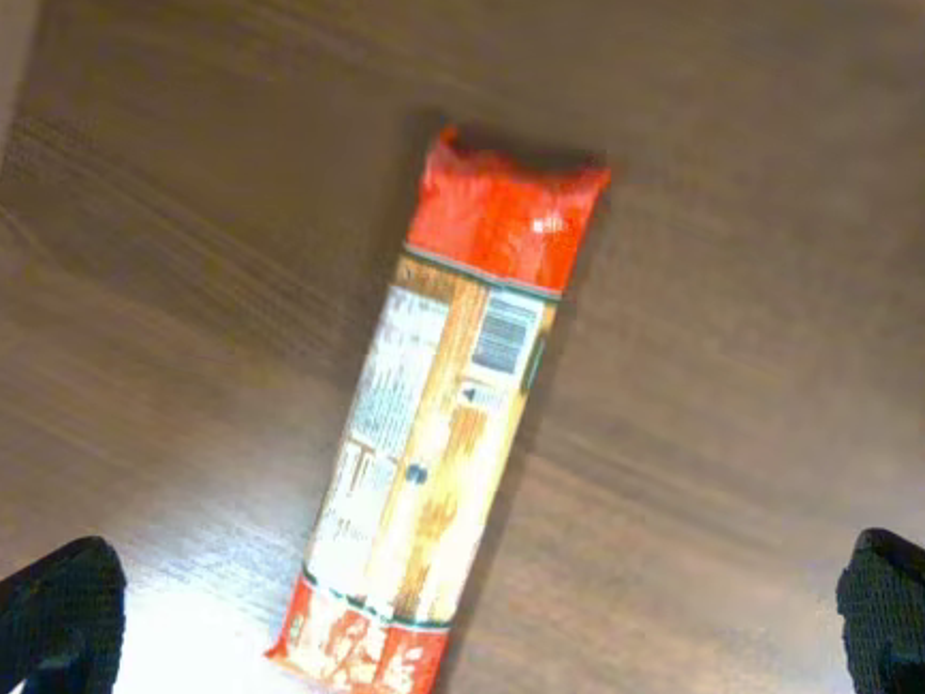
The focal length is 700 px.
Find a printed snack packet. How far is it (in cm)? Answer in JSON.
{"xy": [500, 218], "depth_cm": 32.8}
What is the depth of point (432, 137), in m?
0.367
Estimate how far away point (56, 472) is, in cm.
42.5
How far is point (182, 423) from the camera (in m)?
0.405
